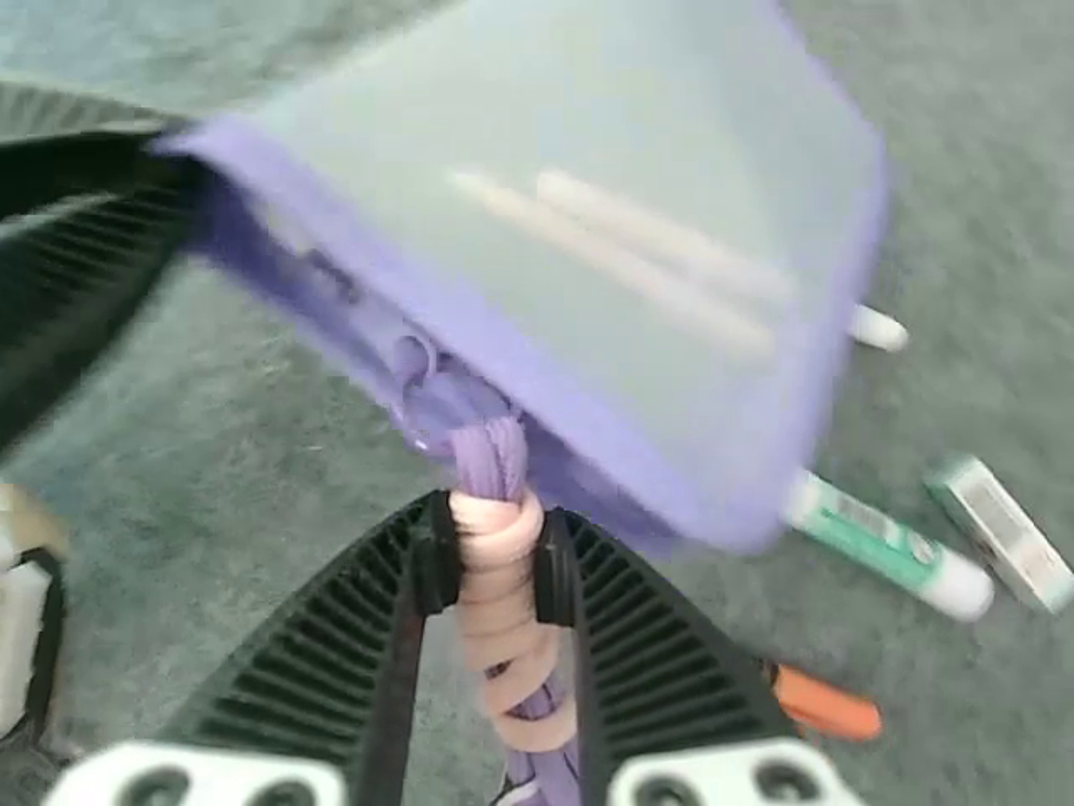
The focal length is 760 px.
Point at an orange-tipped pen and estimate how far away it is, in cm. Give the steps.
Position in the image: (823, 707)
Edge pixels: (813, 727), (831, 686)
Span in the image = sqrt((831 - 813)**2 + (727 - 686)**2) = 45 px
Physical span ~ 1.6 cm
Depth = focal length * physical span / span in the image = 760 * 1.6 / 45 = 27.0 cm
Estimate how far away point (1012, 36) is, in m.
0.286
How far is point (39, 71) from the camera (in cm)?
26.3
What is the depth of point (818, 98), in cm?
27.7
